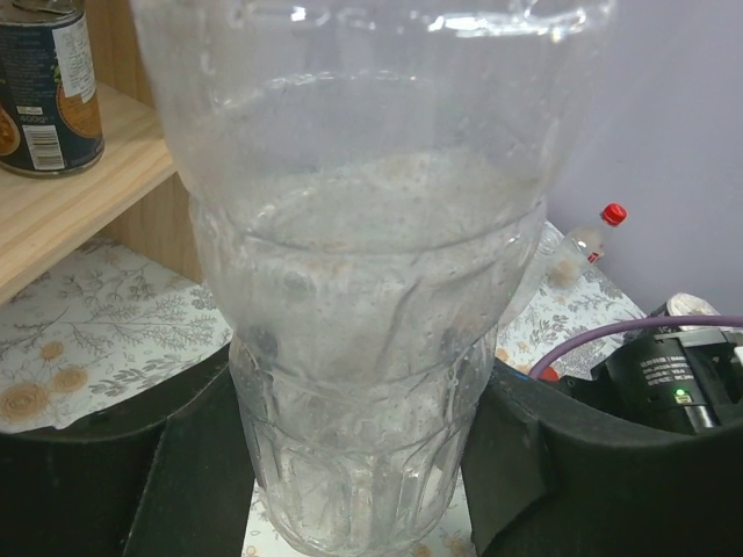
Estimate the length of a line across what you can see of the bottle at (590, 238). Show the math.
Real span ≈ 16.1 cm
Endpoints: (550, 281), (622, 206)
Span in the image = √((622 − 550)² + (281 − 206)²) = 104 px
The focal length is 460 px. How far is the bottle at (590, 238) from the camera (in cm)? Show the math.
Depth = focal length × real span / span in the image = 460 × 16.1 / 104 = 71.2 cm
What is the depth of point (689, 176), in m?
0.716
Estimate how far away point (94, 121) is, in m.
0.322
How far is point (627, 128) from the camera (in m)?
0.767
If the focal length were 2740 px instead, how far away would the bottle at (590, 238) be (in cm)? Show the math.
Depth = focal length × real span / span in the image = 2740 × 16.1 / 104 = 424.2 cm
